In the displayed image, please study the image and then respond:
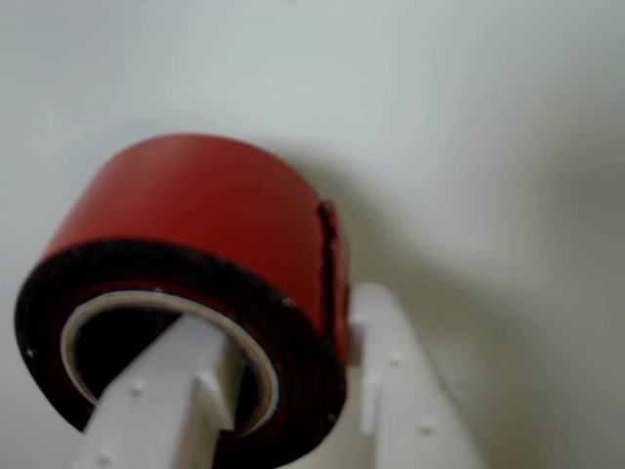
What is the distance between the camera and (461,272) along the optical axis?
0.442 feet

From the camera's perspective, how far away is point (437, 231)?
0.132 m

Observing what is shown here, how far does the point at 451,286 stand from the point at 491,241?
32 mm

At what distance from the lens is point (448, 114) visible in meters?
0.121

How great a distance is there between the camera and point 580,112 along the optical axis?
114 mm

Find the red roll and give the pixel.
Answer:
(195,204)

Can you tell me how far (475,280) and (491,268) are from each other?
0.036ft

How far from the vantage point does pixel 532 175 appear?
12.3 cm

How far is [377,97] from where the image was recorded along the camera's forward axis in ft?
0.399

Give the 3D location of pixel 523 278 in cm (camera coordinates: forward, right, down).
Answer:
(13.2, 12.1, 2.5)

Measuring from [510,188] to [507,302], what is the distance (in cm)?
6.4

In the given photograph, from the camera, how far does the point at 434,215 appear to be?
0.428ft

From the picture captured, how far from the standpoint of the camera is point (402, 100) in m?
0.121

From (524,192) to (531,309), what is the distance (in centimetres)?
6.5

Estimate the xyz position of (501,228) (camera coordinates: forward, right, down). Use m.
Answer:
(0.129, 0.105, -0.003)
